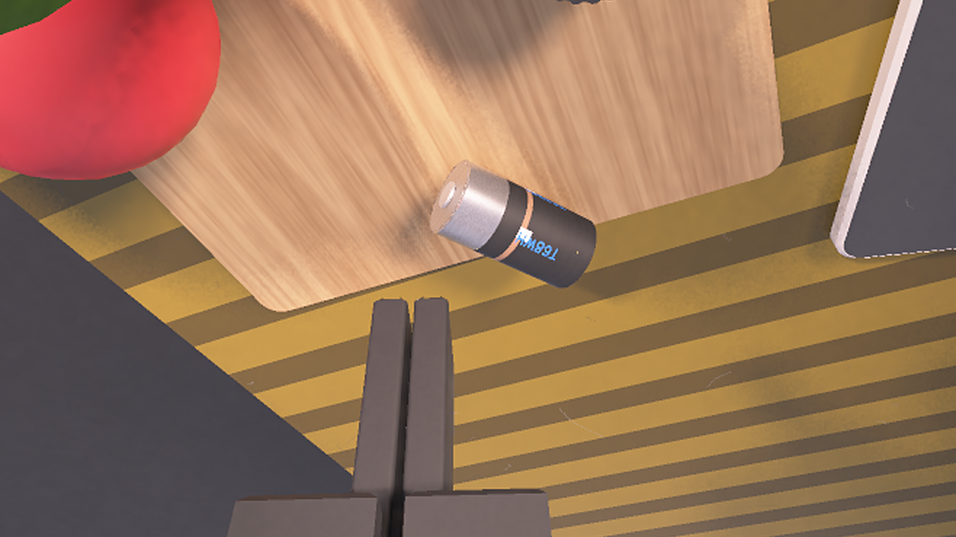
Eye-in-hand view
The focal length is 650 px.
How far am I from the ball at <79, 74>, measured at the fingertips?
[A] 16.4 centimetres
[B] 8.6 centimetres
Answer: [B]
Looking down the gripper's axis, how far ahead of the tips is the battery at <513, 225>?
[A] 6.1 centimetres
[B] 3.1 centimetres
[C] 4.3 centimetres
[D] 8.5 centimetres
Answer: [D]
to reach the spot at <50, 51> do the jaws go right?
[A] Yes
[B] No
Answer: [B]
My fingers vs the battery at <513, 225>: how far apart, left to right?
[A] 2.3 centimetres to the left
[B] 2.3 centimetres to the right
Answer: [B]
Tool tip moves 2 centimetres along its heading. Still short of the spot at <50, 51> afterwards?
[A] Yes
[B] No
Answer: [A]
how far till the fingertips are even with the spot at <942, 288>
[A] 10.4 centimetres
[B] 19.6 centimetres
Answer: [A]
